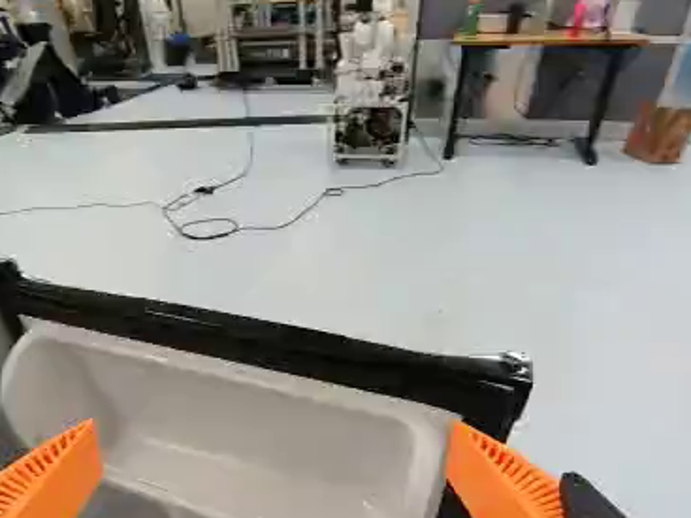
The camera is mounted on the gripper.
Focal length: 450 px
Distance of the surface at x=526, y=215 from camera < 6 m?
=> Yes.
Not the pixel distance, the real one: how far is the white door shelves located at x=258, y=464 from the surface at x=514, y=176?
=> 3.13 m.
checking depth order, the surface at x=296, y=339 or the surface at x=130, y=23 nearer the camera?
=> The surface at x=296, y=339.
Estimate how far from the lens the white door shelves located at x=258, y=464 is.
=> 0.40 m.
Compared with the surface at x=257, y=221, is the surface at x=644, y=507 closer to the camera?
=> Yes.
